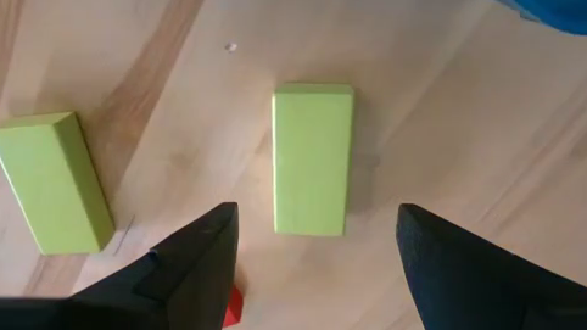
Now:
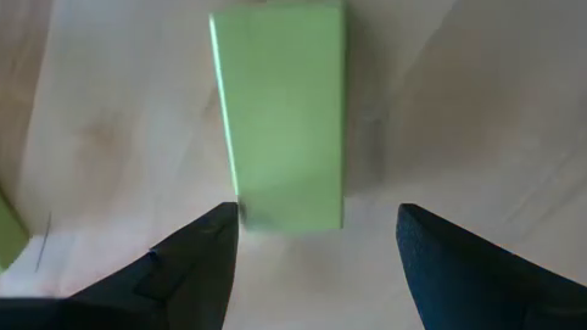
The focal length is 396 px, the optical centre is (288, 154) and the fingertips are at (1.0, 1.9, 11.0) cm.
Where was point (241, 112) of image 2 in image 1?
[284, 156]
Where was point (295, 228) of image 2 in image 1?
[311, 235]
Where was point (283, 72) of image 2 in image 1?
[315, 130]
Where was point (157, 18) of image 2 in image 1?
[234, 90]
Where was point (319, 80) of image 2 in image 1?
[337, 136]
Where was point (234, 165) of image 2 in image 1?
[275, 190]
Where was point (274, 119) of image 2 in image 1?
[306, 159]
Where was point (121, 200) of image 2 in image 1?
[187, 207]
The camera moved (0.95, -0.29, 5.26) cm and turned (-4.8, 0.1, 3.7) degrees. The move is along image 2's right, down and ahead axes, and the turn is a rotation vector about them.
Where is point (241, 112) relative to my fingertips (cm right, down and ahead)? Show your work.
Same point in image 1: (284, 156)
Lens distortion: small
Without the rotation = (284, 156) rotated by (4.8, -0.1, -3.7) degrees = (282, 123)
Shift in x = 282 − 241 = 41 px
Pixels from centre = 282 − 288 = -6 px
Depth = (focal length × move right − pixels from centre × move ahead) ÷ shift = (396 × 0.95 − (-6) × 5.26) ÷ 41 = (376.2 − (-31.56)) ÷ 41 = 407.76 ÷ 41 = 9.9 cm
Right of the camera = (x − centre x) × depth ÷ focal length = (241 − 288) × 9.9 ÷ 396 = -1.2 cm
Down from the camera = (y − centre y) × depth ÷ focal length = (112 − 154) × 9.9 ÷ 396 = -1.1 cm
From the fingertips = (right, down, depth) − fingertips = (-1.2, -1.1, 9.9) − (1.0, 1.9, 11.0) = (-2.2, -3.0, -1.1) cm
Would closing now pinch that exact spot? no
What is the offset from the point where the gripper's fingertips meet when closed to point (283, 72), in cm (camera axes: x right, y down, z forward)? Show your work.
Same point in image 1: (315, 130)
Lens distortion: small
Without the rotation = (315, 130) rotated by (4.8, -0.1, -3.7) degrees = (312, 95)
Shift in x = 312 − 283 = 29 px
Pixels from centre = 312 − 288 = 24 px
Depth = (focal length × move right − pixels from centre × move ahead) ÷ shift = (396 × 0.95 − 24 × 5.26) ÷ 29 = (376.2 − 126.24) ÷ 29 = 249.96 ÷ 29 = 8.6 cm
Right of the camera = (x − centre x) × depth ÷ focal length = (283 − 288) × 8.6 ÷ 396 = -0.1 cm
Down from the camera = (y − centre y) × depth ÷ focal length = (72 − 154) × 8.6 ÷ 396 = -1.8 cm
From the fingertips = (right, down, depth) − fingertips = (-0.1, -1.8, 8.6) − (1.0, 1.9, 11.0) = (-1.1, -3.7, -2.4) cm
Would closing now pinch that exact spot? no
